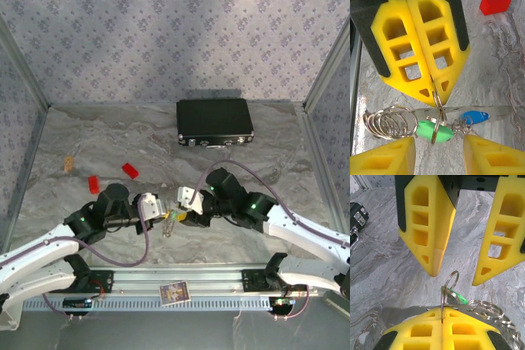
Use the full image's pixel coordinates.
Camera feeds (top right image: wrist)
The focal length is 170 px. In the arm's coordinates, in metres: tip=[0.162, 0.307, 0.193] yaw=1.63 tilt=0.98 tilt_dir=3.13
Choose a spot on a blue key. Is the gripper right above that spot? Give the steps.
Blue key: at (476, 116)
Spot straight below the gripper: (426, 166)
Offset right in the image ≈ 0.077 m
Offset up in the image ≈ 0.071 m
Image right, in the arm's axes = (cos(yaw), sin(yaw)) = (cos(1.63), sin(1.63)) = (-0.059, 0.998)
Image up, in the arm's axes = (-sin(yaw), cos(yaw)) = (-0.998, -0.059)
Move = offset right × image right + offset up × image up = 0.077 × (-0.059, 0.998) + 0.071 × (-0.998, -0.059) = (-0.075, 0.073) m
Target = tip + move = (0.162, 0.307) + (-0.075, 0.073) = (0.087, 0.380) m
Length of the move = √((-0.075)² + 0.073²) = 0.105 m
Lined up (within 0.02 m)? 0.105 ≥ 0.02, so no
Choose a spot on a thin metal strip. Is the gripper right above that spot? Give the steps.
Thin metal strip: at (495, 111)
Spot straight below the gripper: (426, 166)
Offset right in the image ≈ 0.114 m
Offset up in the image ≈ 0.082 m
Image right, in the arm's axes = (cos(yaw), sin(yaw)) = (cos(1.63), sin(1.63)) = (-0.059, 0.998)
Image up, in the arm's axes = (-sin(yaw), cos(yaw)) = (-0.998, -0.059)
Move = offset right × image right + offset up × image up = 0.114 × (-0.059, 0.998) + 0.082 × (-0.998, -0.059) = (-0.089, 0.109) m
Target = tip + move = (0.162, 0.307) + (-0.089, 0.109) = (0.073, 0.416) m
Length of the move = √((-0.089)² + 0.109²) = 0.141 m
Lined up (within 0.02 m)? 0.141 ≥ 0.02, so no
